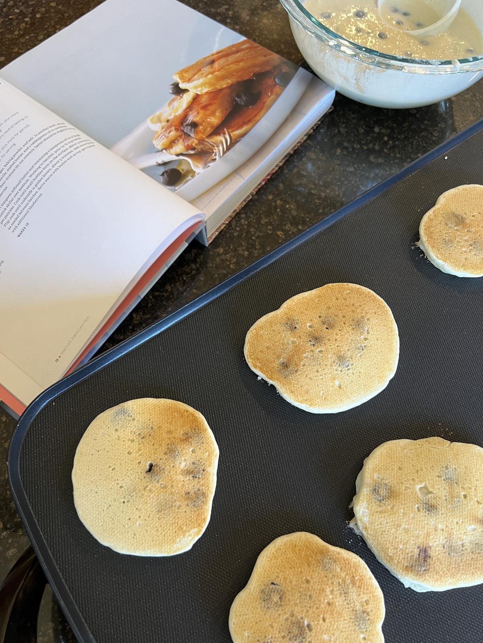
How far does the pancake at (145,477) sit from pixel (174,290)? -> 15.7 cm.
I want to know how far pixel (36,241) is from pixel (387,217). -> 26.5 cm.
I'd like the distance from the camera to the pancake at (145,477). -> 40.3 cm.
